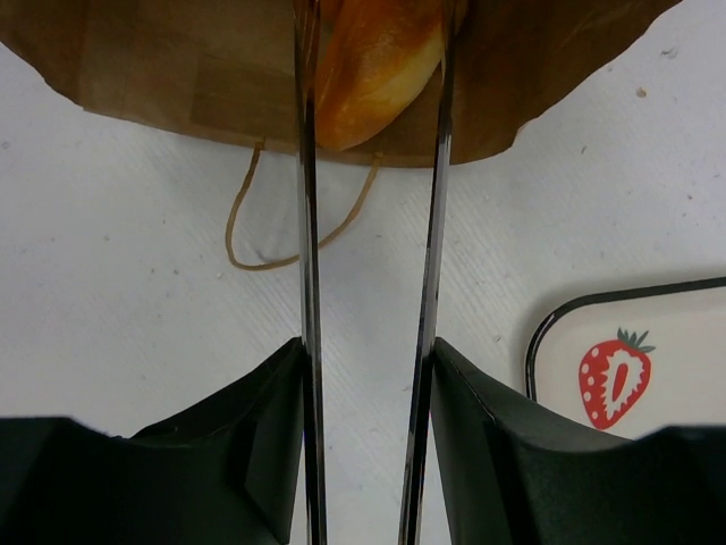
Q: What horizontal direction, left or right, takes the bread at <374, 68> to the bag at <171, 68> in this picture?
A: left
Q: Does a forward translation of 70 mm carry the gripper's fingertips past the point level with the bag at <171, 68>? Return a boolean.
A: False
